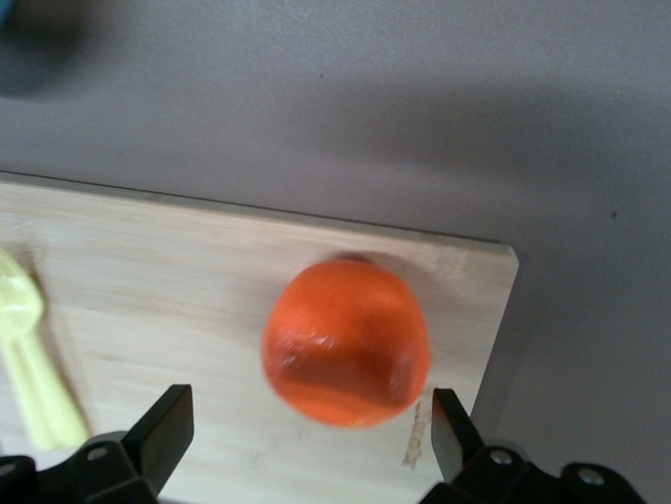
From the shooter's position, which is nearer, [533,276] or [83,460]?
[83,460]

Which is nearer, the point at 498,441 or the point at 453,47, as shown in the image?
the point at 453,47

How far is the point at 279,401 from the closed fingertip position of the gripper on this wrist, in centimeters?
9.4

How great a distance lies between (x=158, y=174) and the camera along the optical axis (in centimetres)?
21.3

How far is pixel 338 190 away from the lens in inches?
8.05

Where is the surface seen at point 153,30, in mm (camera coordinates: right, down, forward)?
(-85, -103, 185)

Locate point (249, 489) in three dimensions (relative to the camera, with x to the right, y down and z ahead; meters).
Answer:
(-0.065, 0.168, 0.291)

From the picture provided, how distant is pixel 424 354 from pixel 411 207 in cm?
7.3

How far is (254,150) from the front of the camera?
20.2cm

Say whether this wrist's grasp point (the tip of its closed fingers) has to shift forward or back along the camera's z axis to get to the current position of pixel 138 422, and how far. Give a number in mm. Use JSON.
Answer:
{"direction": "back", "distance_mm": 41}

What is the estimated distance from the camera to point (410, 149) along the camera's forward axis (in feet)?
0.63

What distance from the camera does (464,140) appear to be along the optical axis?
187mm

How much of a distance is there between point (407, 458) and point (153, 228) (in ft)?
0.67

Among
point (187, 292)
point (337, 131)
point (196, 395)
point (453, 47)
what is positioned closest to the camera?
point (453, 47)

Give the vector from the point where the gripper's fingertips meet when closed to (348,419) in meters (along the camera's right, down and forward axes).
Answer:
(0.014, 0.006, 0.006)

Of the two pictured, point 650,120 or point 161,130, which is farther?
point 161,130

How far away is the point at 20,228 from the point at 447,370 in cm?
24.7

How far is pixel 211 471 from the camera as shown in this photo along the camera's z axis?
28.7cm

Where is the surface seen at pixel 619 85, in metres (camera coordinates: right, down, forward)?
(0.118, -0.072, 0.170)

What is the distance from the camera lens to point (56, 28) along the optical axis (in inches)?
7.49

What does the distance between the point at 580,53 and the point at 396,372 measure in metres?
0.15

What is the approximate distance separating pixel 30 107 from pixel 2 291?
10.6cm

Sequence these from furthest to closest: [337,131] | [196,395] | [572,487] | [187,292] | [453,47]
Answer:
[196,395], [187,292], [337,131], [453,47], [572,487]

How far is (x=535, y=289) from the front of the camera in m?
0.21

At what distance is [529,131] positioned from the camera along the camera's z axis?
18.2 cm

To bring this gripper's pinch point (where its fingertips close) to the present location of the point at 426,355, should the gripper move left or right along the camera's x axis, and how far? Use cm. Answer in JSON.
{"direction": "right", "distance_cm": 4.7}
